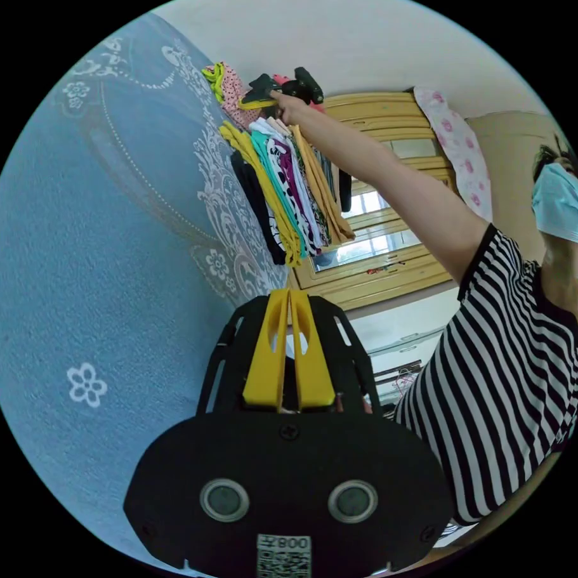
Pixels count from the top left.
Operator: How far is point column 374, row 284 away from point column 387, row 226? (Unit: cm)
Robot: 52.5 cm
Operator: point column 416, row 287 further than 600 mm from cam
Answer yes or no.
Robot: yes
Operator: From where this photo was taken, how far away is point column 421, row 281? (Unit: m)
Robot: 1.429 m
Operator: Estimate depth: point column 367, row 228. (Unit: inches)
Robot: 52.5 in
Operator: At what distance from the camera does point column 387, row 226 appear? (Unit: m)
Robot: 1.299 m
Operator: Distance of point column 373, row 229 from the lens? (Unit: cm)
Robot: 133.1 cm
